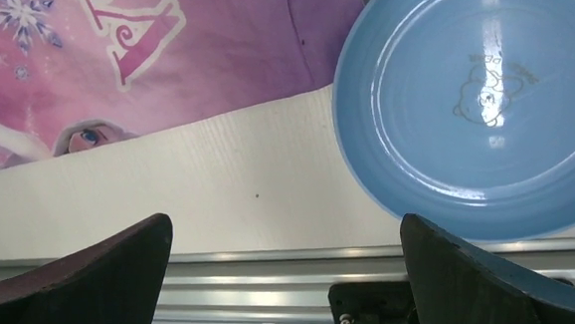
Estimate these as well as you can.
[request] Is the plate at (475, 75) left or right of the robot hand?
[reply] right
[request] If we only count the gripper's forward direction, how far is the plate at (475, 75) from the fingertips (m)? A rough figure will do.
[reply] 0.12
